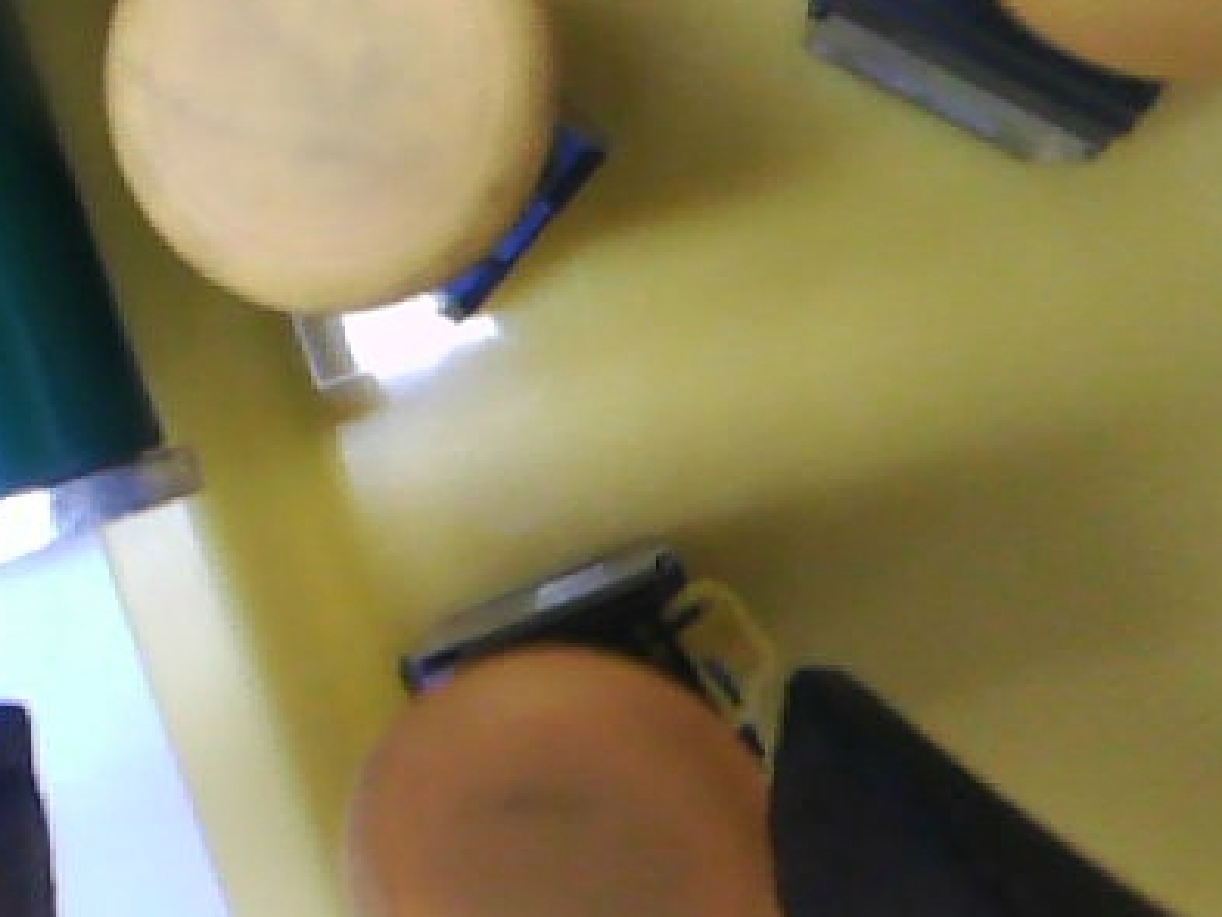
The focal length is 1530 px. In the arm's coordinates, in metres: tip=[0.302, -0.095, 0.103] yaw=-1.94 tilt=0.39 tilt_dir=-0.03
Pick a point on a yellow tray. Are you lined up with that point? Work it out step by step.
Yellow tray: at (1030, 442)
Where the gripper would land: (457, 759)
Offset right in the image ≈ 0.066 m
Offset up in the image ≈ 0.023 m
Image right, in the arm's axes = (cos(yaw), sin(yaw)) = (cos(-1.94), sin(-1.94)) = (-0.361, -0.933)
Image up, in the arm's axes = (-sin(yaw), cos(yaw)) = (0.933, -0.361)
Move = offset right × image right + offset up × image up = 0.066 × (-0.361, -0.933) + 0.023 × (0.933, -0.361) = (-0.002, -0.070) m
Goal = tip + move = (0.302, -0.095) + (-0.002, -0.070) = (0.300, -0.165) m
Length of the move = √((-0.002)² + (-0.070)²) = 0.070 m
Lined up (within 0.02 m)? 0.070 ≥ 0.02, so no
